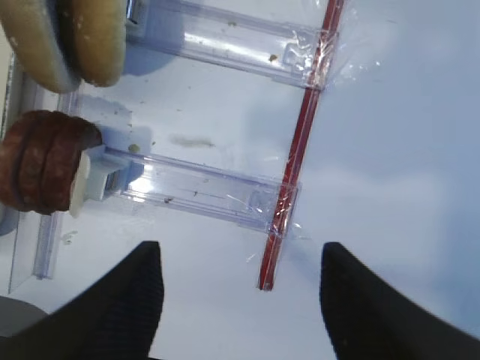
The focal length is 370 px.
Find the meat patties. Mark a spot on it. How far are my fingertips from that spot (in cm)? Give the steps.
Where the fingertips would meet: at (241, 269), depth ≈ 11.9 cm
Meat patties: at (41, 160), depth ≈ 20.7 cm
Ahead = object depth - fingertip depth = 20.7 - 11.9 = 8.8 cm
Right of the fingertips ≈ -11.2 cm
Down from the fingertips ≈ -3.7 cm
Distance = √(ahead² + right² + down²) = √(8.8² + (-11.2)² + (-3.7)²) = 14.7 cm
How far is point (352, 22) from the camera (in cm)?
24.9
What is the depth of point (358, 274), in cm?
9.4
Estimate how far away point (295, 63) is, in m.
0.254
